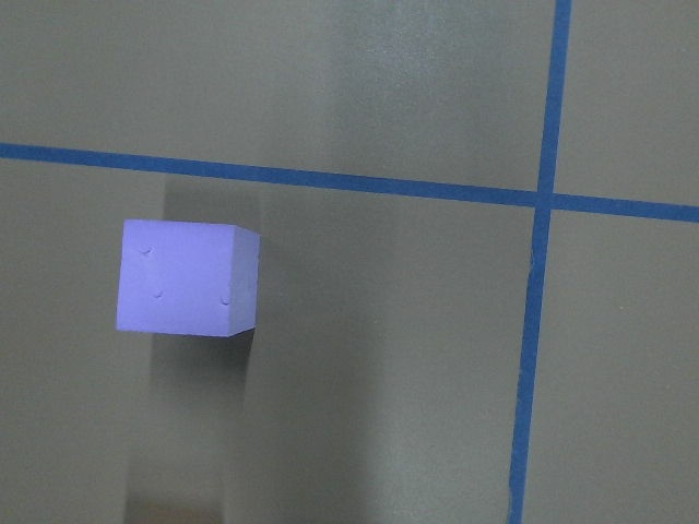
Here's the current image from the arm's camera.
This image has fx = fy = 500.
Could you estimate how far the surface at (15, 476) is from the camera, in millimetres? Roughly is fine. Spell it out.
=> Three hundred thirty-two millimetres
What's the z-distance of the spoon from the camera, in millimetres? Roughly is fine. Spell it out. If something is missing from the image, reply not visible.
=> not visible
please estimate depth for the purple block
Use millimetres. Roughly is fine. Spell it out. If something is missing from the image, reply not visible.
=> Two hundred seventy millimetres
